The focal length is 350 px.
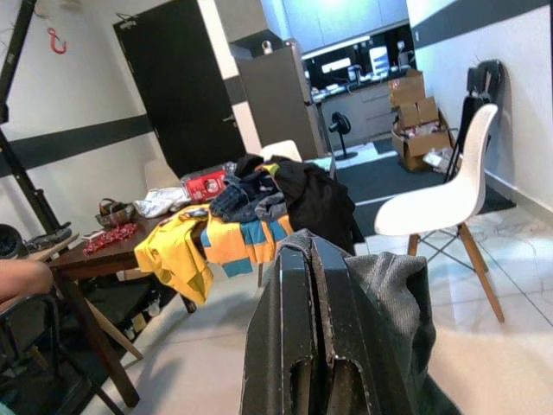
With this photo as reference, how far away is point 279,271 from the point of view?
84 mm

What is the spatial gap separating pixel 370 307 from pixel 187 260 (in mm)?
1033

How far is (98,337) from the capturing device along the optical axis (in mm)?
1237

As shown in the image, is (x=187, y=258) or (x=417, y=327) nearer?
(x=417, y=327)

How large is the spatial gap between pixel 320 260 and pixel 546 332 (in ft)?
4.505

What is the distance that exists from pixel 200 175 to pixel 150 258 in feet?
1.331

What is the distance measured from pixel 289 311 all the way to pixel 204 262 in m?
1.038

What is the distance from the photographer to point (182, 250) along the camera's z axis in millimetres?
1055

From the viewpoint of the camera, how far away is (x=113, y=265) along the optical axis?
1.136 metres

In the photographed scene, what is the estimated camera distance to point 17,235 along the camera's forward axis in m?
1.185

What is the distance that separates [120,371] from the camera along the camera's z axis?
1.304 meters

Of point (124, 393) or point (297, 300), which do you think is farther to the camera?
point (124, 393)

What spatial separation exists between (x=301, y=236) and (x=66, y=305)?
1.418 meters

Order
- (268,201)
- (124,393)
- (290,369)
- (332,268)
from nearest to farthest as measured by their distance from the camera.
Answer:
(290,369) < (332,268) < (268,201) < (124,393)

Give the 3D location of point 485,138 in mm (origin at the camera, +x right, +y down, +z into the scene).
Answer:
(657, -206, 1087)

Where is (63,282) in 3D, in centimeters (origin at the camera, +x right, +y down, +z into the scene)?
(-70.2, 25.8, 116.3)

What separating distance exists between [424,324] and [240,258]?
94.8 centimetres

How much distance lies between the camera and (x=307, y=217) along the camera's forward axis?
0.962 meters

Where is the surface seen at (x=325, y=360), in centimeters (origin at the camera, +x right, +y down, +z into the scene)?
(1.0, 3.0, 6.7)

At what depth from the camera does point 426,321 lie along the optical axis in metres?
0.103

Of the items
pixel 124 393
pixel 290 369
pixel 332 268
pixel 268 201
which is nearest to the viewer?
pixel 290 369

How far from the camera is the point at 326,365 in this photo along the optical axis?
6.7 cm

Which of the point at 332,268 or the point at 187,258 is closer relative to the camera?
the point at 332,268
